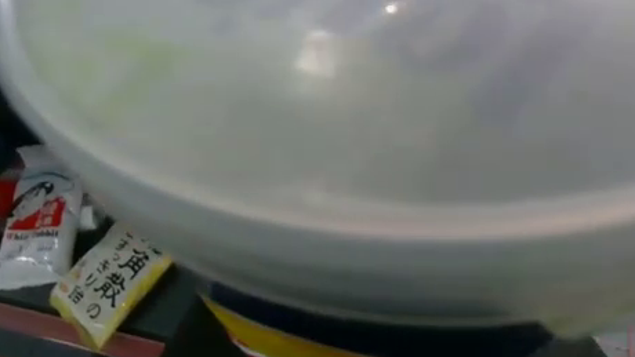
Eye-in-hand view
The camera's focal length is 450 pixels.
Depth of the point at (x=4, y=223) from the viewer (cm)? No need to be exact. 65 centimetres
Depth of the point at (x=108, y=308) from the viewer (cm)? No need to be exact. 49 centimetres
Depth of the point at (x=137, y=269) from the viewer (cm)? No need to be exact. 52 centimetres
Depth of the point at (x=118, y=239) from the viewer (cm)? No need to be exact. 56 centimetres
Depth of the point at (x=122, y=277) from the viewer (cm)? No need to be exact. 51 centimetres
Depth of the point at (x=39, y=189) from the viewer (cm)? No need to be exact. 63 centimetres
